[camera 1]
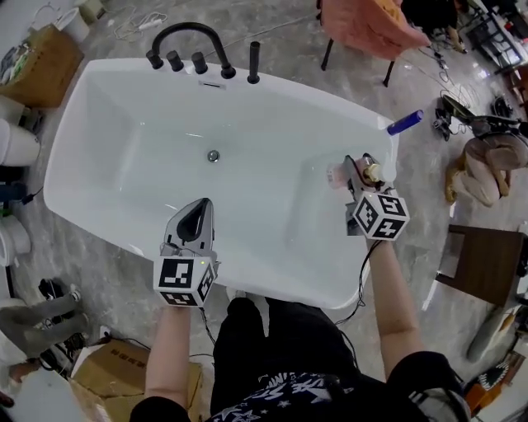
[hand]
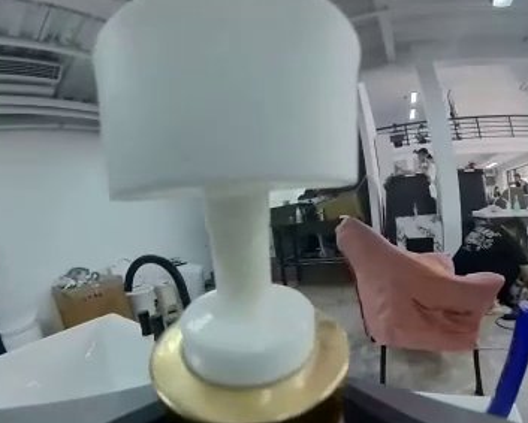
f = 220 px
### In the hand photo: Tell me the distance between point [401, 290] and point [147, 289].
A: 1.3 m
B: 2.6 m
B: 2.6 m

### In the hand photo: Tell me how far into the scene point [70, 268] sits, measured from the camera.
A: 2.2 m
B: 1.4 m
A: 2.2 m

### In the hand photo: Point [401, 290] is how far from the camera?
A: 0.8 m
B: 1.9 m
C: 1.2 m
A: 0.8 m

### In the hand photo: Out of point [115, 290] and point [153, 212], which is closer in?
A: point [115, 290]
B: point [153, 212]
A: point [115, 290]

